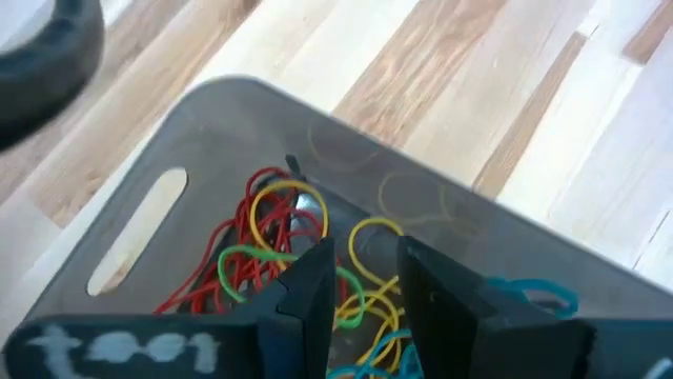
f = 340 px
Input: offset fingertips→the dark grey translucent tray at (237, 124), gripper frame, all three axes
Give it in millimetres.
Output: 73 millimetres left, then 24 millimetres up, then 113 millimetres forward
